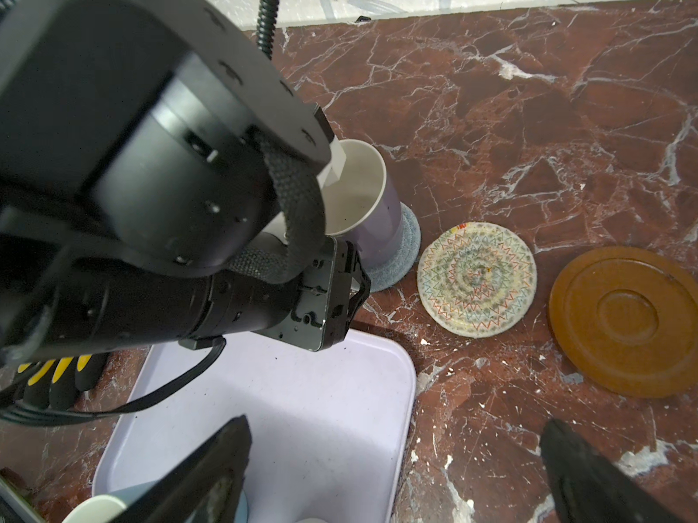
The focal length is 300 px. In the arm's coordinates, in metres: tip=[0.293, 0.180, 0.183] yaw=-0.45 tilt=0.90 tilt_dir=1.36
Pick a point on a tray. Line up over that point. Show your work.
Tray: pixel (327, 404)
Where the gripper would land: (447, 409)
Error right in the picture ≈ -0.110 m
Error up in the picture ≈ 0.005 m
Picture right, in the arm's axes = (cos(yaw), sin(yaw)) = (cos(-0.45), sin(-0.45)) = (0.900, -0.435)
Picture up, in the arm's axes = (-sin(yaw), cos(yaw)) = (0.435, 0.900)
Move = error right · picture right + error up · picture up = -0.110 · (0.900, -0.435) + 0.005 · (0.435, 0.900) = (-0.097, 0.052) m
Goal = tip + move = (0.293, 0.180) + (-0.097, 0.052) = (0.196, 0.232) m
Length of the move = √((-0.097)² + 0.052²) = 0.110 m
Already lined up (within 0.02 m)? 0.110 ≥ 0.02, so no
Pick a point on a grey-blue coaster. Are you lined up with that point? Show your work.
Grey-blue coaster: pixel (385, 275)
Where the gripper would land: (447, 409)
Error right in the picture ≈ -0.052 m
Error up in the picture ≈ 0.116 m
Picture right, in the arm's axes = (cos(yaw), sin(yaw)) = (cos(-0.45), sin(-0.45)) = (0.900, -0.435)
Picture up, in the arm's axes = (-sin(yaw), cos(yaw)) = (0.435, 0.900)
Move = error right · picture right + error up · picture up = -0.052 · (0.900, -0.435) + 0.116 · (0.435, 0.900) = (0.004, 0.127) m
Goal = tip + move = (0.293, 0.180) + (0.004, 0.127) = (0.297, 0.307) m
Length of the move = √(0.004² + 0.127²) = 0.127 m
Lined up (within 0.02 m)? 0.127 ≥ 0.02, so no
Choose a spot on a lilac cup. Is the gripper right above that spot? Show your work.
Lilac cup: pixel (374, 208)
Where the gripper would land: (447, 409)
Error right in the picture ≈ -0.035 m
Error up in the picture ≈ 0.134 m
Picture right, in the arm's axes = (cos(yaw), sin(yaw)) = (cos(-0.45), sin(-0.45)) = (0.900, -0.435)
Picture up, in the arm's axes = (-sin(yaw), cos(yaw)) = (0.435, 0.900)
Move = error right · picture right + error up · picture up = -0.035 · (0.900, -0.435) + 0.134 · (0.435, 0.900) = (0.027, 0.136) m
Goal = tip + move = (0.293, 0.180) + (0.027, 0.136) = (0.320, 0.316) m
Length of the move = √(0.027² + 0.136²) = 0.139 m
Lined up (within 0.02 m)? 0.139 ≥ 0.02, so no
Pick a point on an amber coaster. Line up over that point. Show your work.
Amber coaster: pixel (633, 317)
Where the gripper would land: (447, 409)
Error right in the picture ≈ 0.149 m
Error up in the picture ≈ 0.062 m
Picture right, in the arm's axes = (cos(yaw), sin(yaw)) = (cos(-0.45), sin(-0.45)) = (0.900, -0.435)
Picture up, in the arm's axes = (-sin(yaw), cos(yaw)) = (0.435, 0.900)
Move = error right · picture right + error up · picture up = 0.149 · (0.900, -0.435) + 0.062 · (0.435, 0.900) = (0.161, -0.009) m
Goal = tip + move = (0.293, 0.180) + (0.161, -0.009) = (0.454, 0.171) m
Length of the move = √(0.161² + (-0.009)²) = 0.161 m
Already lined up (within 0.02 m)? 0.161 ≥ 0.02, so no
